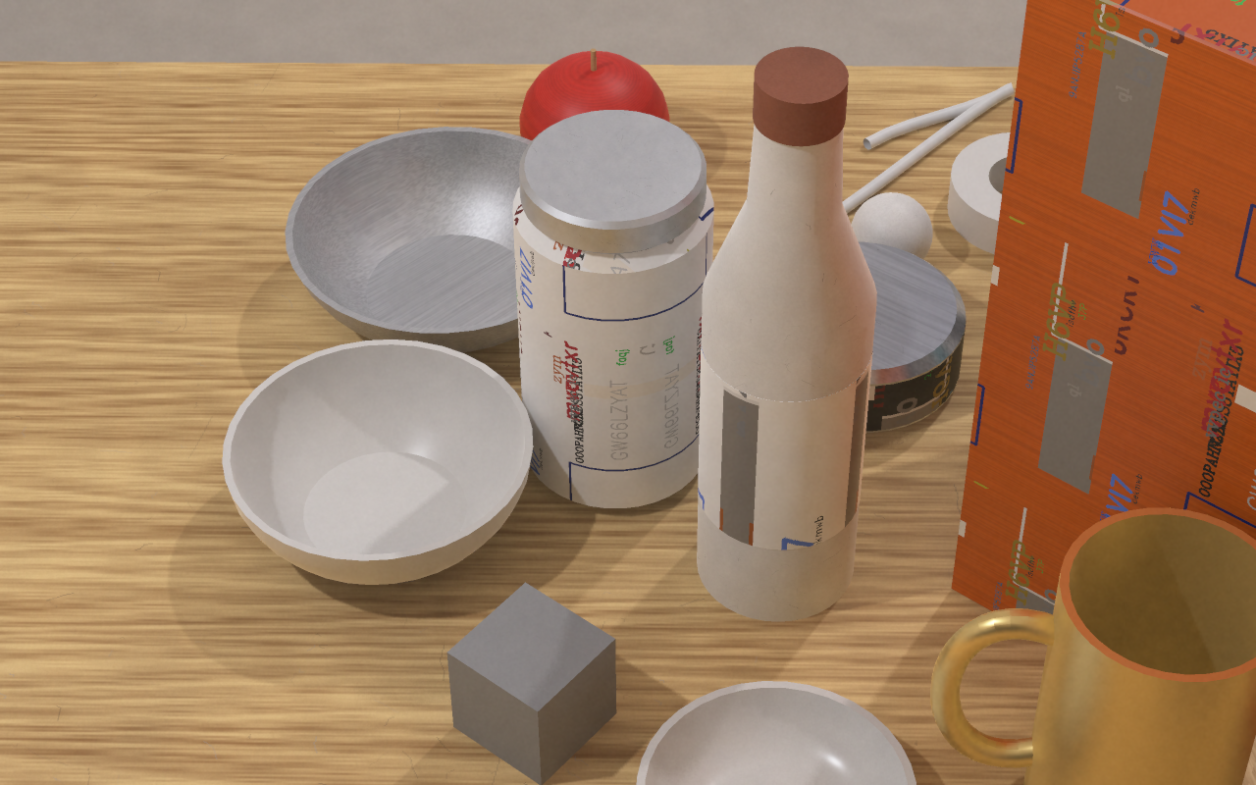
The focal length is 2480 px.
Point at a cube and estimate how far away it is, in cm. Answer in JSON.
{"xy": [533, 683], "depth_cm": 85.4}
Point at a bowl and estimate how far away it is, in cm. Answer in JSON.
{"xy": [415, 236], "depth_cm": 107.9}
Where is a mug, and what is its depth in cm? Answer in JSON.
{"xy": [1153, 618], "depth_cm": 84.7}
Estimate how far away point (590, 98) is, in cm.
106.3
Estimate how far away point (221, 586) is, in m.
0.942
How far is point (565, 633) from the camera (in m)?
0.870
